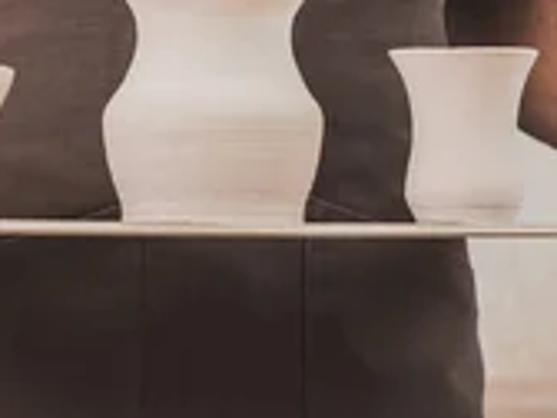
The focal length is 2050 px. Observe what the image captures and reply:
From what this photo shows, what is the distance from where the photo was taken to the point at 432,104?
1295 mm

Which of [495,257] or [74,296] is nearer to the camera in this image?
[74,296]

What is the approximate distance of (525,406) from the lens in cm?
202

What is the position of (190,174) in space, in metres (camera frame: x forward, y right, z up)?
(1.18, -0.05, 0.02)

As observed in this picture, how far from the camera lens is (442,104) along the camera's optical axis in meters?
1.29

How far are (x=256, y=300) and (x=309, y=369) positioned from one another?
0.06m

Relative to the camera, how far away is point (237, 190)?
1182mm

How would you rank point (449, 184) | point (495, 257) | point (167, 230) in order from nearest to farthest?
1. point (167, 230)
2. point (449, 184)
3. point (495, 257)

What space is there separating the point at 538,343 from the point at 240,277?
737 millimetres

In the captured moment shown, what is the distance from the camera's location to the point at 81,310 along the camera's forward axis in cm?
141

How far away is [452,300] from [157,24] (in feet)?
1.22

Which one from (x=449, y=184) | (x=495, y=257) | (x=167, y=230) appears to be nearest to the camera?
(x=167, y=230)

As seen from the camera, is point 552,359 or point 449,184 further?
point 552,359

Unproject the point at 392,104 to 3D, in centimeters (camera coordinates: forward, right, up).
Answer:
(146, 8, 7)

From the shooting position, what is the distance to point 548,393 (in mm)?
2063

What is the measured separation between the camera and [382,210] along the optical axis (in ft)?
4.75

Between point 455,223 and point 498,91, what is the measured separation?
0.41 ft

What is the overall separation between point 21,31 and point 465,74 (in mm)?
340

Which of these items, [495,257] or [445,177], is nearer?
[445,177]

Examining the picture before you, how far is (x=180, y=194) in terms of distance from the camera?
1.18 metres

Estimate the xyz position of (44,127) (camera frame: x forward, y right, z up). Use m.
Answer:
(1.42, -0.16, 0.06)

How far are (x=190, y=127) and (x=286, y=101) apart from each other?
6 centimetres

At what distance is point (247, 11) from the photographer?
119 centimetres
